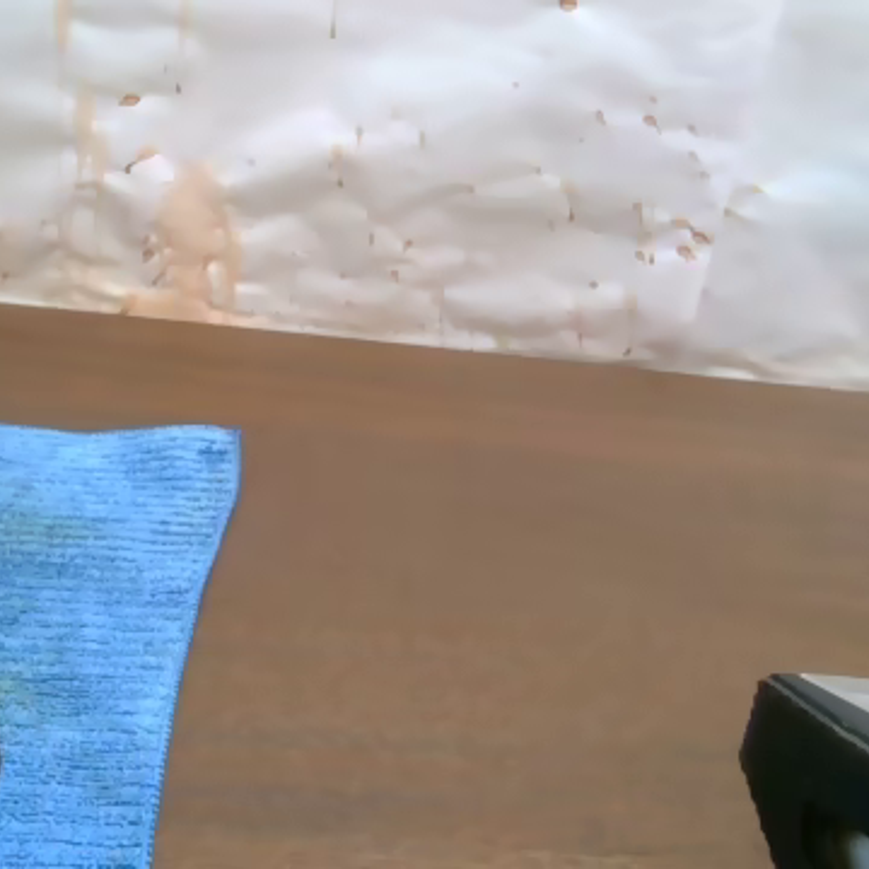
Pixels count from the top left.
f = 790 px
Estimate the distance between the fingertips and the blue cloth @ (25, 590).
Approx. 28.4 cm
